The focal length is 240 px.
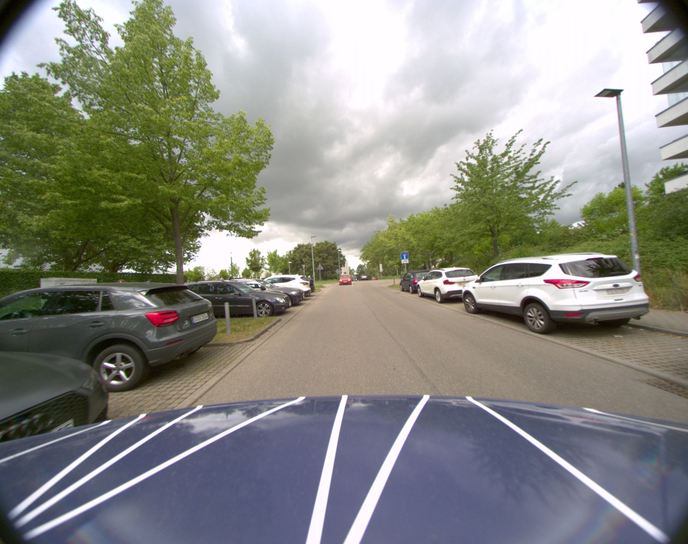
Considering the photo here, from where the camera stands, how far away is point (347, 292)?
2047cm

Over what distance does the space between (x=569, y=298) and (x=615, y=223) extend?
27.6ft

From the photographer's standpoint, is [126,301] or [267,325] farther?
[267,325]

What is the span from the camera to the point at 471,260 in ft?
60.3

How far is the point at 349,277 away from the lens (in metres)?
34.8

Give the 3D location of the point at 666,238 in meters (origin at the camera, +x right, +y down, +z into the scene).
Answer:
(10.04, -1.13, 7.55)

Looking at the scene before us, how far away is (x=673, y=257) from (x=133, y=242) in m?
24.4

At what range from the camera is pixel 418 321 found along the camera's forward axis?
797cm

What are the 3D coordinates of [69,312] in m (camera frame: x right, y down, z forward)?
(-4.07, 0.56, 3.55)

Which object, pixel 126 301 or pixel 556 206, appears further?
pixel 556 206

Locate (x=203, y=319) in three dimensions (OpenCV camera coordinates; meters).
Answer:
(-2.54, 0.80, 4.33)

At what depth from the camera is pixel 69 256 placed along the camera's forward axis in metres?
14.6

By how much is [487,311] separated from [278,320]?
7049mm

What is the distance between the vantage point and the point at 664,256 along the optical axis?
7.02 meters

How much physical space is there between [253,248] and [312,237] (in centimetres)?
865

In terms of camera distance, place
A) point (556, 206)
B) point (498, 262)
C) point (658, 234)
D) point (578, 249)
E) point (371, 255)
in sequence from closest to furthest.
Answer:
point (658, 234) < point (578, 249) < point (498, 262) < point (556, 206) < point (371, 255)

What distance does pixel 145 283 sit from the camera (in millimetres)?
16808

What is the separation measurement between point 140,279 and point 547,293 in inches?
837

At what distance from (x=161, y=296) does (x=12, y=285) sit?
14.8m

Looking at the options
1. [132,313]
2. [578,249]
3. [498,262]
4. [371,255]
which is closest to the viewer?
[132,313]

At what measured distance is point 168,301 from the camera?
14.1 feet

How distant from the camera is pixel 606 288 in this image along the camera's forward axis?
4.51m

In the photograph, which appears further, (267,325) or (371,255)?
(371,255)
